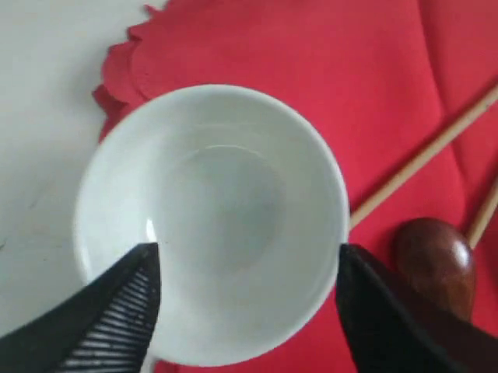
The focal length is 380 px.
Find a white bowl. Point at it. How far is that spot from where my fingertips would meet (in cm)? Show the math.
Where the fingertips would meet: pixel (253, 271), depth ≈ 12.0 cm
White bowl: pixel (211, 202), depth ≈ 22.9 cm
Ahead = object depth - fingertip depth = 22.9 - 12.0 = 10.9 cm
Right of the fingertips ≈ -2.4 cm
Down from the fingertips ≈ -1.2 cm
Straight-line distance = sqrt(ahead^2 + right^2 + down^2) = sqrt(10.9^2 + (-2.4)^2 + (-1.2)^2) = 11.2 cm
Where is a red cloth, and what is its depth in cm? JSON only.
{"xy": [311, 78], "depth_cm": 23.2}
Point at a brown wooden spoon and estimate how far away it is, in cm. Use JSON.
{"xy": [436, 265], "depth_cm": 20.8}
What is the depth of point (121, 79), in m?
0.227
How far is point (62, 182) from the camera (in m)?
0.240
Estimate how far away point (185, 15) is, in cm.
24.0
